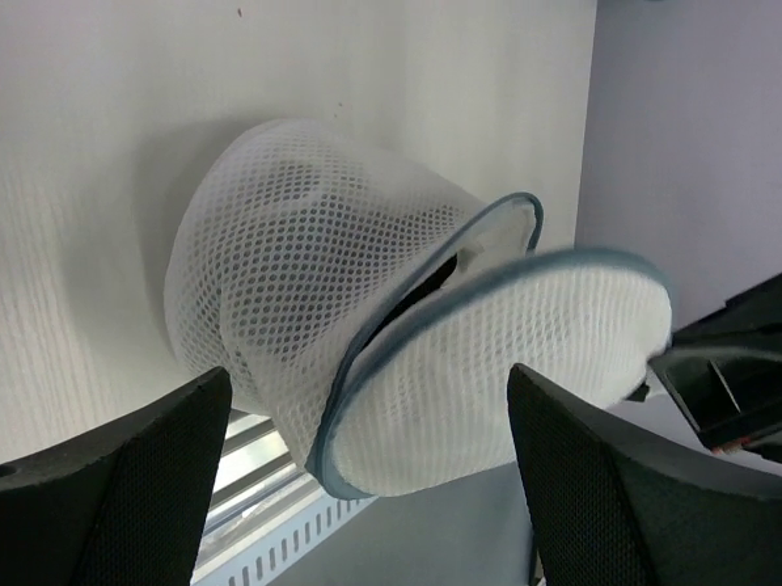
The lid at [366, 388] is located 3.2 cm from the end effector's fingertips.
